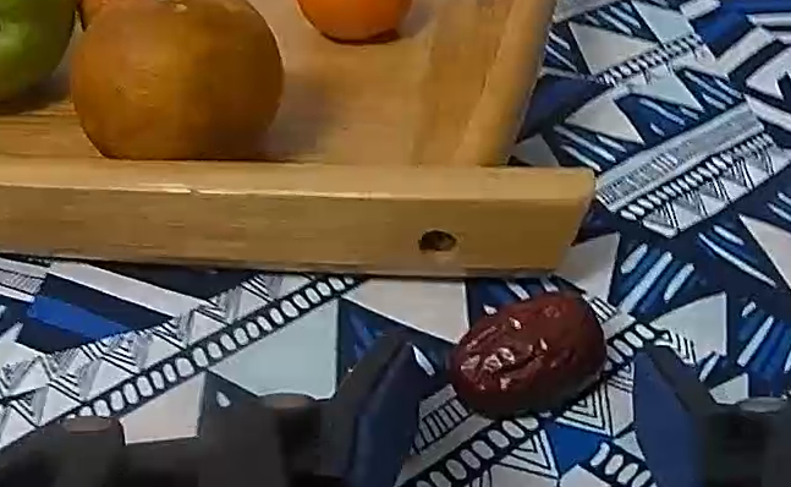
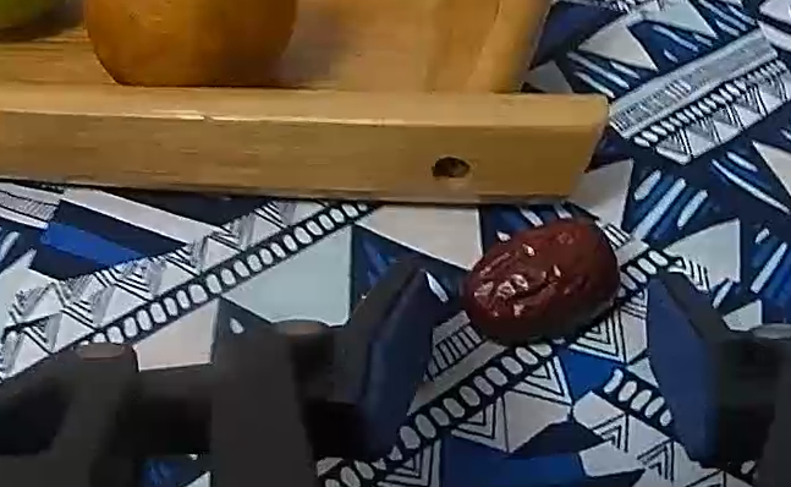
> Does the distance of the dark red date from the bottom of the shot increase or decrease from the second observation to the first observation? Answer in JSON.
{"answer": "decrease"}
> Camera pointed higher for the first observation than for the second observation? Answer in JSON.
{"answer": "yes"}
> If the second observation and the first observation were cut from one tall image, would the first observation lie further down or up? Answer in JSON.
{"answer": "up"}
